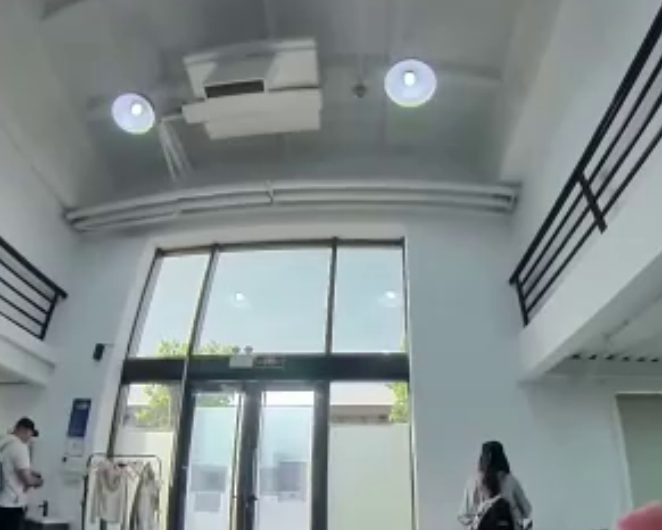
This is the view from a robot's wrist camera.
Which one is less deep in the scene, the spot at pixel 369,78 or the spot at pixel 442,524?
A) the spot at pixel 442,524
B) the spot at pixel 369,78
A

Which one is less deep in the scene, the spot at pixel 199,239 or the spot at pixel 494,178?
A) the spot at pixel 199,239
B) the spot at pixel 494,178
B

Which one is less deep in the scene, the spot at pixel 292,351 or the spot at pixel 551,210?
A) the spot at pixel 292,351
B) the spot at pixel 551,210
B

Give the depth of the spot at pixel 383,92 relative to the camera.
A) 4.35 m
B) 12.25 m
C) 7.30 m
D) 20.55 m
A

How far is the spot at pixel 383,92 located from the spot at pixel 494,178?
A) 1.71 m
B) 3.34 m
A

